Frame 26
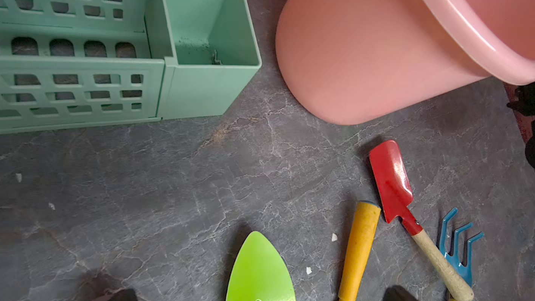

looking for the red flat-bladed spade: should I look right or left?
right
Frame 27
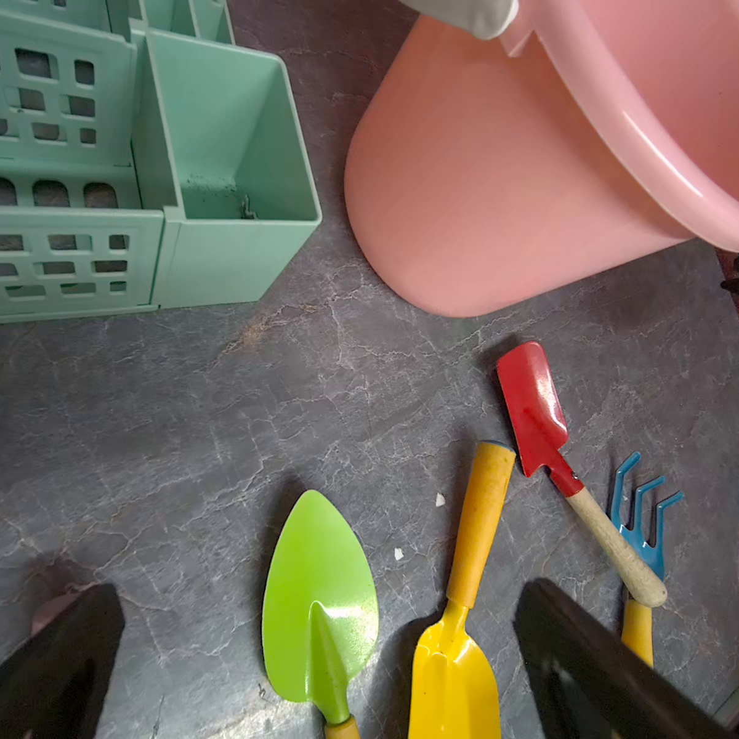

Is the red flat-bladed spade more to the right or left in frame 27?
right
